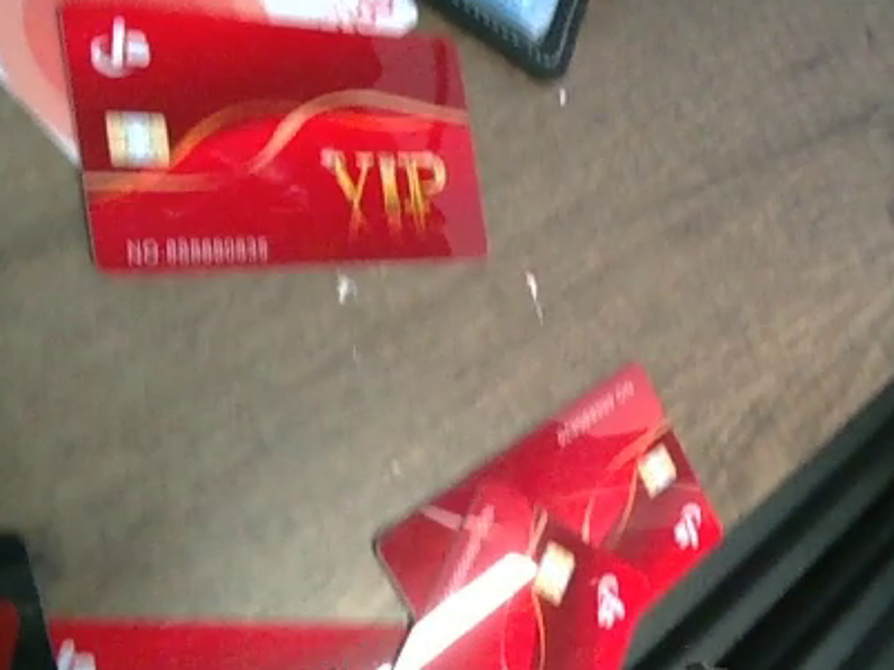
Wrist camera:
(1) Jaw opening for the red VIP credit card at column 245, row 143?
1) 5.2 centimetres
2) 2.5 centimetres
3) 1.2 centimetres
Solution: 1
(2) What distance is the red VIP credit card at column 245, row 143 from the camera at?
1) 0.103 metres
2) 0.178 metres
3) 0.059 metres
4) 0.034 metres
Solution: 2
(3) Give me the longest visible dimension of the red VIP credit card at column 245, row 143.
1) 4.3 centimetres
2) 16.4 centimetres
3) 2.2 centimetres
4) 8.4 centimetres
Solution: 4
